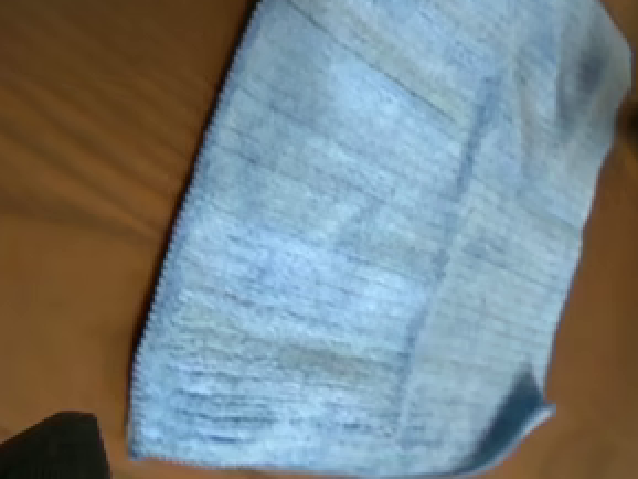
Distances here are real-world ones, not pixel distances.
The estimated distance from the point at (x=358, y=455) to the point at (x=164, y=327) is 13.5 centimeters.
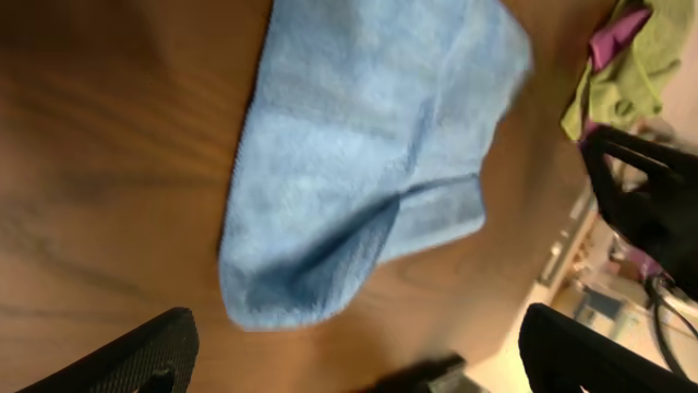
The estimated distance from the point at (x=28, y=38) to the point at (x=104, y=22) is 2.3 centimeters.
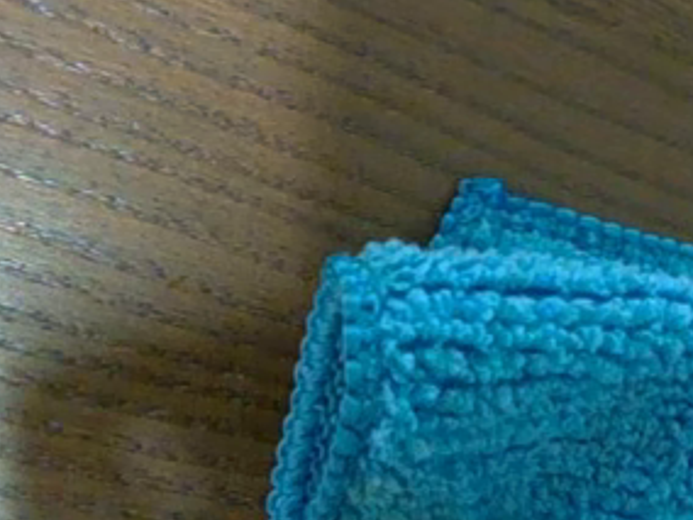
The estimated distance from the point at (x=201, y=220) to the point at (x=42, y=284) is 1.7 centimeters.
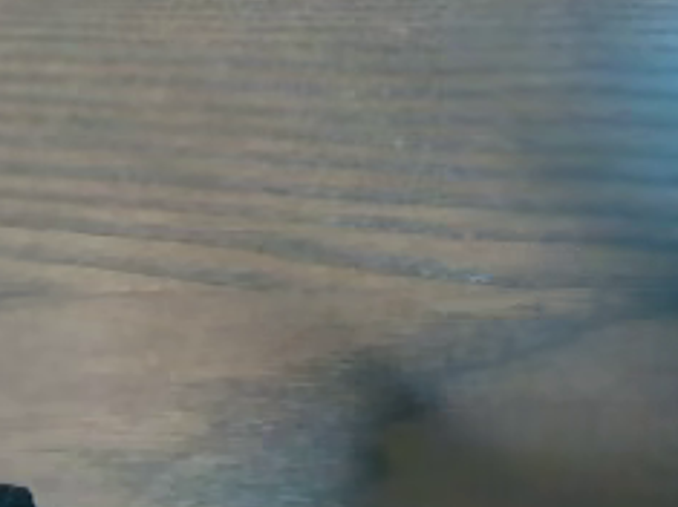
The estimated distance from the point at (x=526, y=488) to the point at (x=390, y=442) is 2.8 centimeters.
